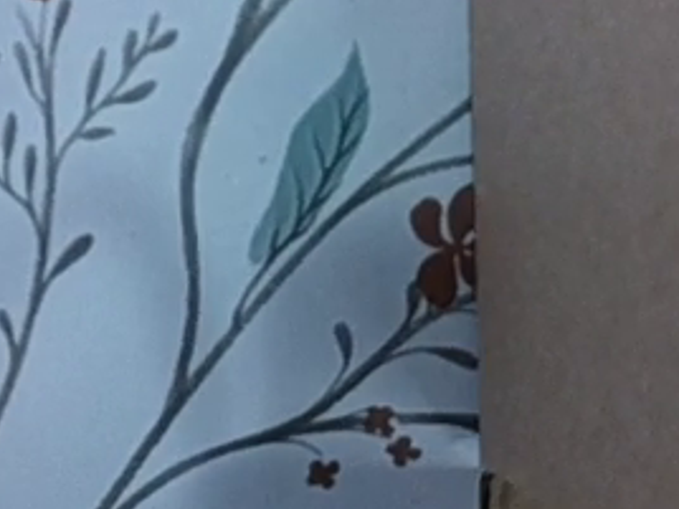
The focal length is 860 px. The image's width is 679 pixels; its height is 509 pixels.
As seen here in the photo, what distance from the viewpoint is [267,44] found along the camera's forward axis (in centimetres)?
10.8

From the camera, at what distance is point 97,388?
4.12 inches

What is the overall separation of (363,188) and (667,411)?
2.34 inches

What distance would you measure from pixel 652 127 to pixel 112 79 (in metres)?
0.072

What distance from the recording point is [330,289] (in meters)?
0.107

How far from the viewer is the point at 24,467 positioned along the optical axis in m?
0.104

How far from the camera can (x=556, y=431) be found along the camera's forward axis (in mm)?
78

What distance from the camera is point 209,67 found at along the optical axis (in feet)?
0.351

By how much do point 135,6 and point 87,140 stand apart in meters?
0.018

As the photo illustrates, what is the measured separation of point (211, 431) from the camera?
0.346ft

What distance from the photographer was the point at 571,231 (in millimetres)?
74

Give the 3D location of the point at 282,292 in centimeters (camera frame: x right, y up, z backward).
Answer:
(-0.7, -0.5, -10.7)

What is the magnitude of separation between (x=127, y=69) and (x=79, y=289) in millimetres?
28

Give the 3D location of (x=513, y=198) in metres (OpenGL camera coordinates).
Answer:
(0.019, 0.006, -0.092)

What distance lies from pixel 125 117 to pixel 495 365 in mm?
55

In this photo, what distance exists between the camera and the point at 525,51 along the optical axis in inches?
3.40

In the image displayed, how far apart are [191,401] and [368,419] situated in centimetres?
2.2

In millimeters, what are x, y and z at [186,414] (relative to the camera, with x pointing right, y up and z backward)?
(-19, -20, -105)
